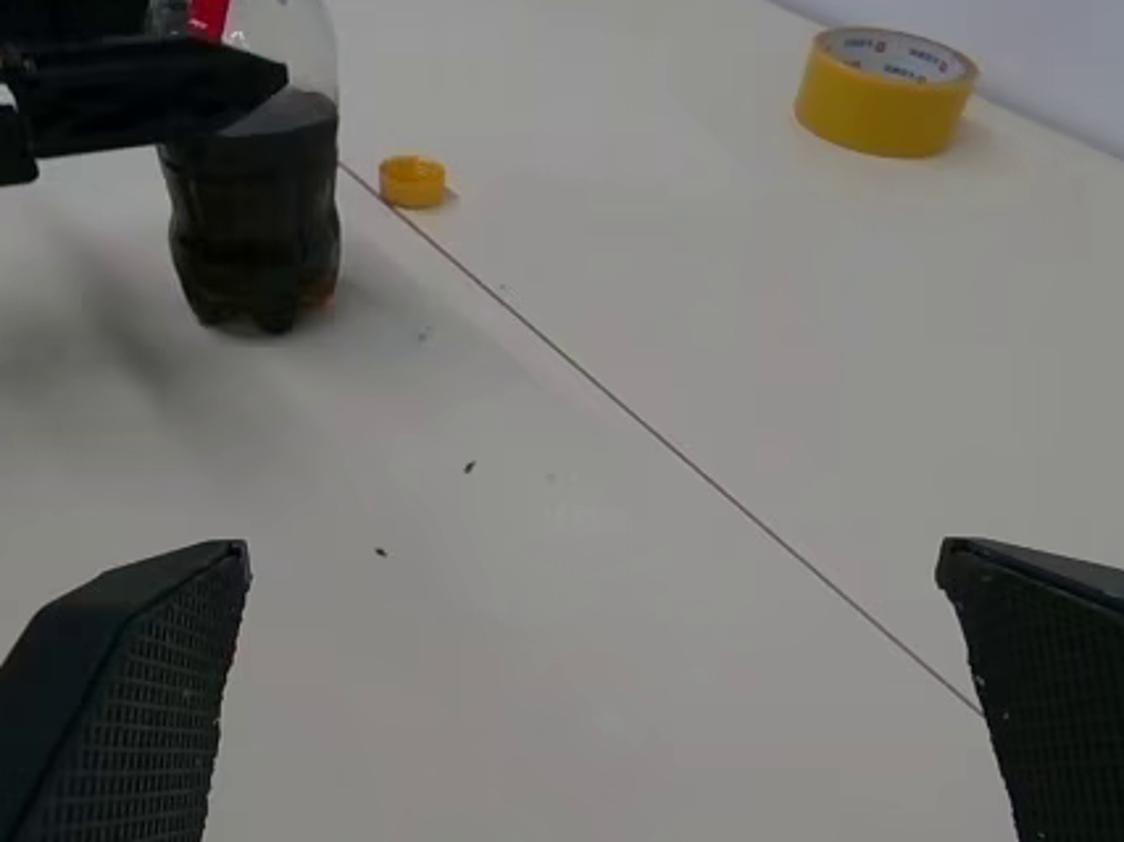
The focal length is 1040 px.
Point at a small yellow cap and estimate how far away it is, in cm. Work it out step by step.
Pixel: (414, 180)
Endpoints: (380, 181), (446, 181)
Apparent size = 446 - 380 = 66 px
Real size ≈ 2.9 cm
Distance from the camera = focal length * real size / apparent size = 1040 * 2.9 / 66 = 45.7 cm
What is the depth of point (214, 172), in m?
0.336
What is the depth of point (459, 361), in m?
0.381
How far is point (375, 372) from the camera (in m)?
0.373
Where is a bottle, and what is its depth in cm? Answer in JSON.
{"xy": [248, 159], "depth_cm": 33.6}
